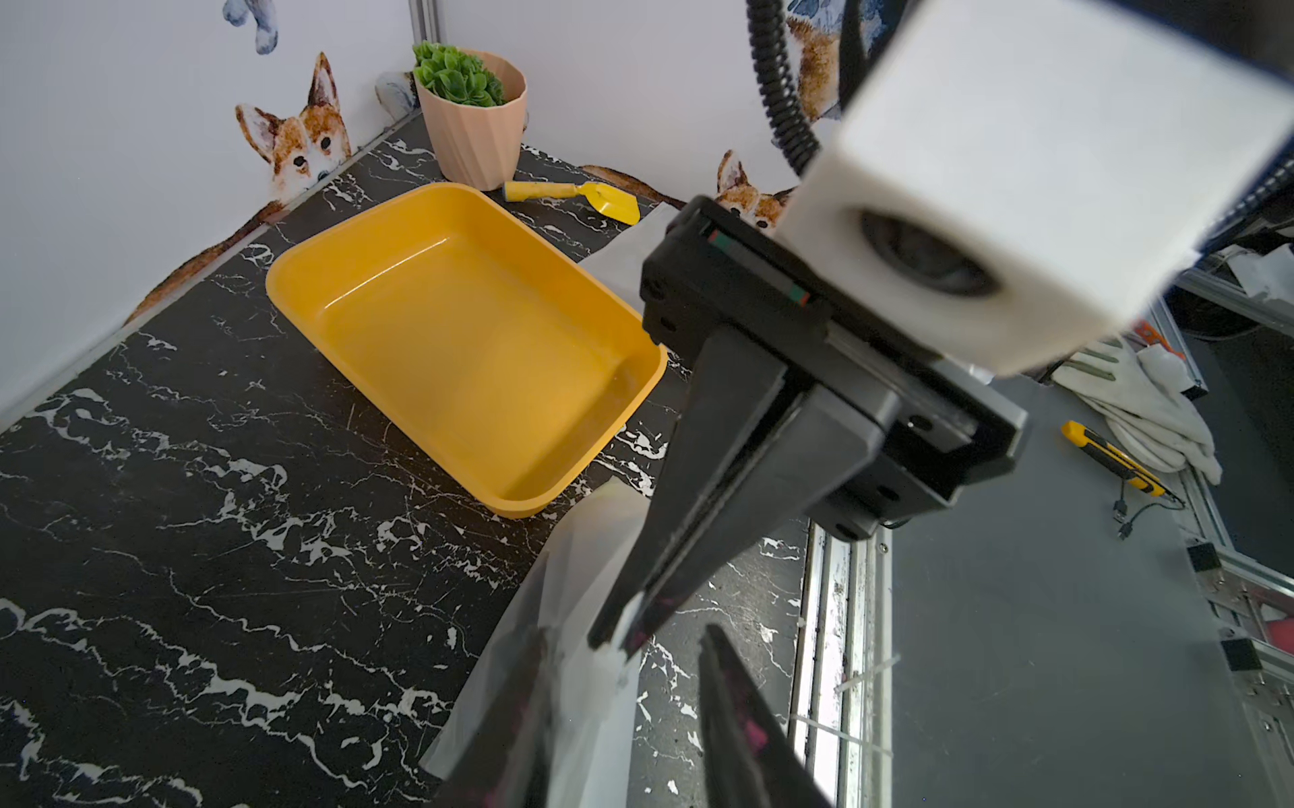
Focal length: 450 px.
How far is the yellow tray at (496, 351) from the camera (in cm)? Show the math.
Physical size ~ 34.4 cm
Edge pixels: (350, 219), (602, 447)
Apparent size = sqrt((602 - 350)**2 + (447 - 219)**2) = 340 px
Distance from the camera = focal length * physical size / apparent size = 450 * 34.4 / 340 = 45.5 cm
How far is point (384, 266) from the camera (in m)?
0.52
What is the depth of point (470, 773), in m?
0.06
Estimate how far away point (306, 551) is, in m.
0.38
